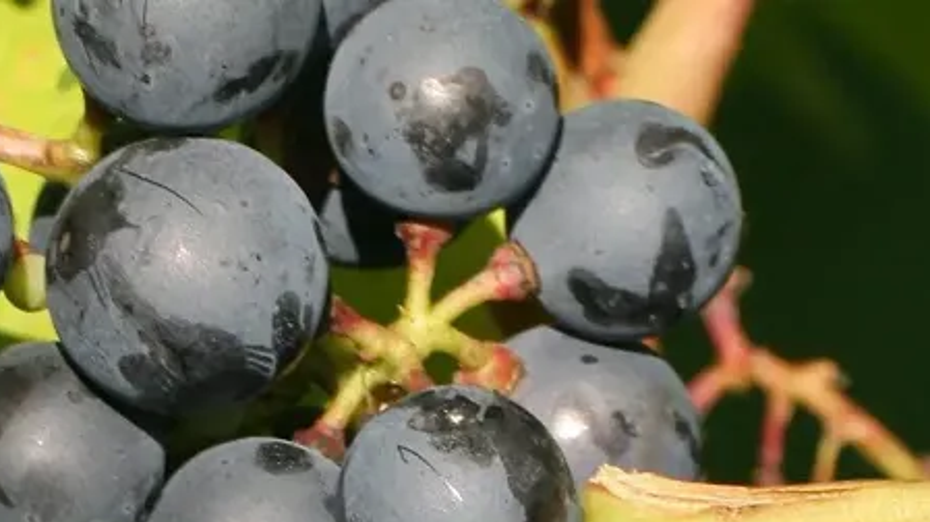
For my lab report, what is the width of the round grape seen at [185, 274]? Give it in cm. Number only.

1.5

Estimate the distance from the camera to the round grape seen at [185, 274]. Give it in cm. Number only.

15.9

